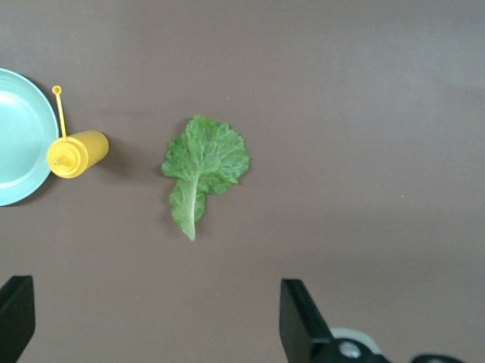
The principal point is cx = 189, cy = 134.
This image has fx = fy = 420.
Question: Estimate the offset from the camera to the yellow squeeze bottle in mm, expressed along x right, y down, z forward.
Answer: (-130, 21, 465)

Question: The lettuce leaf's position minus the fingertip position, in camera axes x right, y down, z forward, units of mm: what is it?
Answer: (35, -25, 437)

